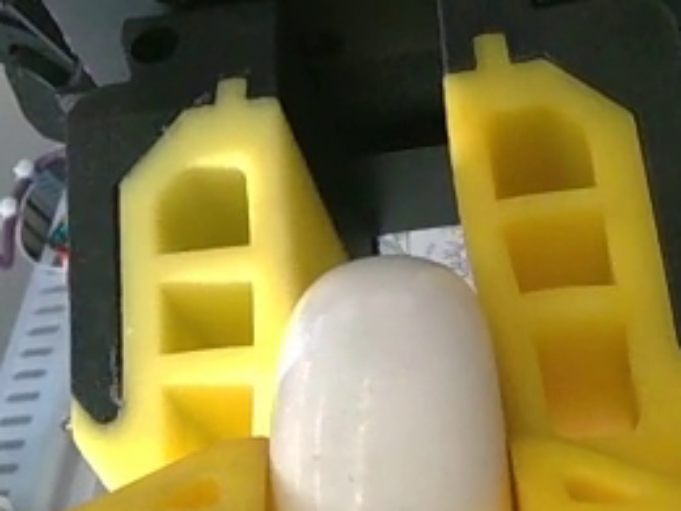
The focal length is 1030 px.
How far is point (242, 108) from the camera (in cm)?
11.6
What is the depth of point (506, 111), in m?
0.11
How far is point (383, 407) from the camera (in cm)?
8.1
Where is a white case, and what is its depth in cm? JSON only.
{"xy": [381, 446], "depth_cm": 7.9}
